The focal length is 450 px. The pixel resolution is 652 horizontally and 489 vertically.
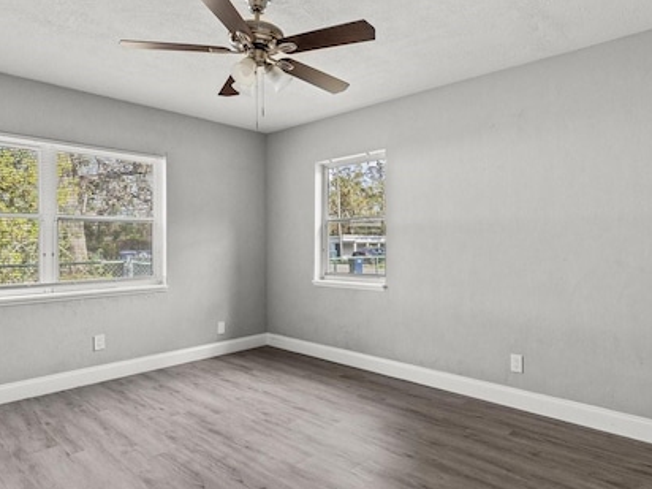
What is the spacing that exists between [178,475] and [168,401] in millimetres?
1247

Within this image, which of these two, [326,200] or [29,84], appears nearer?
[29,84]

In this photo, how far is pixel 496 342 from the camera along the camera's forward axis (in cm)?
349

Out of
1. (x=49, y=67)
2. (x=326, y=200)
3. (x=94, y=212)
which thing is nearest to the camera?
(x=49, y=67)

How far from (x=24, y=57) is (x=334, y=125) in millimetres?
2699

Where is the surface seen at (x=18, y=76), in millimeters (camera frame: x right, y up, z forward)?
(-2495, 1369, 3794)

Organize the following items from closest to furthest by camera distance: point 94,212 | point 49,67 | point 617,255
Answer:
point 617,255 < point 49,67 < point 94,212

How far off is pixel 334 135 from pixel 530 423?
3277mm

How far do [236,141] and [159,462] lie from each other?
3.61 metres

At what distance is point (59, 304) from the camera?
4.01m

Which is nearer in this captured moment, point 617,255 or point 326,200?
point 617,255

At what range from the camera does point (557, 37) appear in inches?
114

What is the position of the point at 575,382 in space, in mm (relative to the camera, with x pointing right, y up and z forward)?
(1773, -974, 3067)

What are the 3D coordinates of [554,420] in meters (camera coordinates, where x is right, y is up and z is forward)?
(1.65, -1.26, 3.11)

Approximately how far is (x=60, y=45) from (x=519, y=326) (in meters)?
3.88

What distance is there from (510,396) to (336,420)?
4.47ft

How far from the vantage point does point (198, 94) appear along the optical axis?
413 cm

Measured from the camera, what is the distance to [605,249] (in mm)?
2936

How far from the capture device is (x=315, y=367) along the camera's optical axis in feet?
14.9

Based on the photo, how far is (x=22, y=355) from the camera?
3802 mm

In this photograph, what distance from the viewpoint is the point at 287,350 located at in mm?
5260

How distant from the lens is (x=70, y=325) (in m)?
4.06

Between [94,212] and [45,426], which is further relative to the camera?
[94,212]
